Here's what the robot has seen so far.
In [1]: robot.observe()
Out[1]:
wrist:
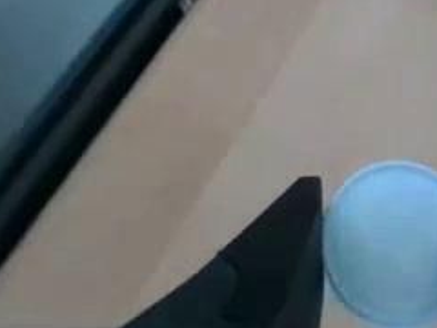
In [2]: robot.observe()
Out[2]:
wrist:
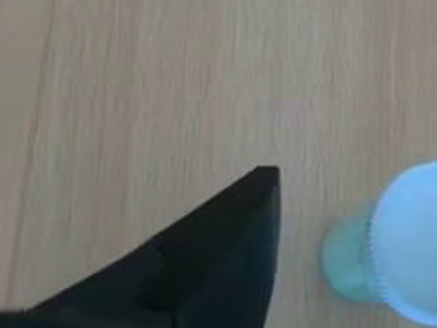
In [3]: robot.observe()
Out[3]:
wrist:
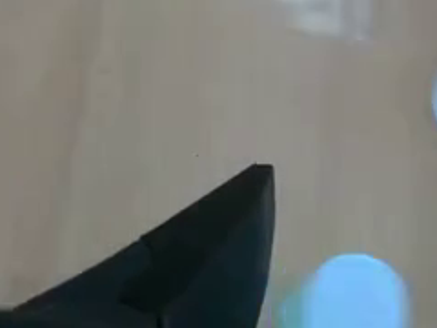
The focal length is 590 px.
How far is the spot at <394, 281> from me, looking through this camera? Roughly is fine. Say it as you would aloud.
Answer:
one hundred fifty millimetres
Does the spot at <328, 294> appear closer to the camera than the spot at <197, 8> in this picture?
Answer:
yes
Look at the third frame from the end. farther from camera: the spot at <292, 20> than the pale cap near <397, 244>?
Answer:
yes
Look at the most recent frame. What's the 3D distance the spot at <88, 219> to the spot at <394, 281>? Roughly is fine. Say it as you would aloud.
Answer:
one hundred six millimetres
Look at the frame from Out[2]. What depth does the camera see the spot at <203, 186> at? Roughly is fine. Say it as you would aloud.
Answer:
one hundred fifty-six millimetres
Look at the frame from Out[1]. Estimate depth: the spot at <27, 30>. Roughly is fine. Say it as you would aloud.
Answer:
one thousand two hundred fifteen millimetres
